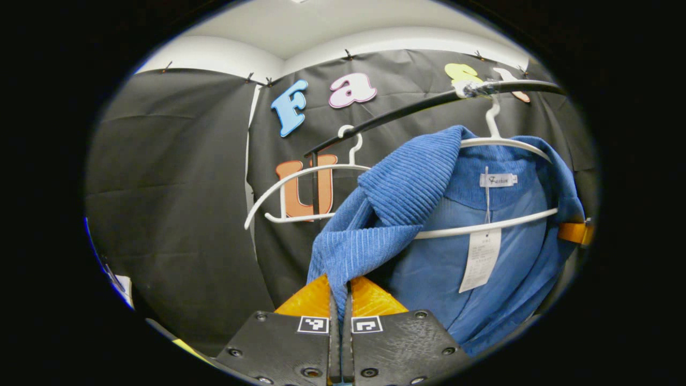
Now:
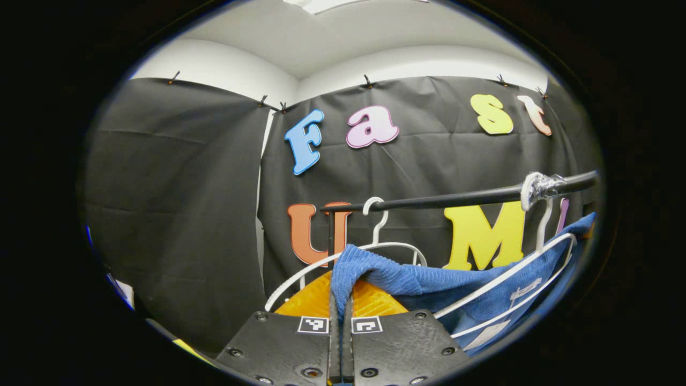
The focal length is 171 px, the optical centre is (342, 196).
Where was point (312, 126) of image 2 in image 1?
[296, 94]
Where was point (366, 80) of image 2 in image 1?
[347, 53]
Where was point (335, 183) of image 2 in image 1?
[319, 140]
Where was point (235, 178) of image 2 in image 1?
[225, 146]
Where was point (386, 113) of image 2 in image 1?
[365, 78]
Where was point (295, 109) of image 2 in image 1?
[280, 82]
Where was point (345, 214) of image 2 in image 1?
[330, 167]
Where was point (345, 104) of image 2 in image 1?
[327, 73]
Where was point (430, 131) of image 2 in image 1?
[406, 91]
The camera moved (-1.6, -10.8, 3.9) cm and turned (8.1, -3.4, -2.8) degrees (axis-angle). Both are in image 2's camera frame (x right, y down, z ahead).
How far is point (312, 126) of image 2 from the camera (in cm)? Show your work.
Match in image 1: (296, 94)
Lens distortion: too large to triangulate
Estimated depth ≈ 70.5 cm
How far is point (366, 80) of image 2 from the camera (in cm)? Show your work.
Match in image 1: (347, 53)
Lens distortion: too large to triangulate
Estimated depth ≈ 65.0 cm
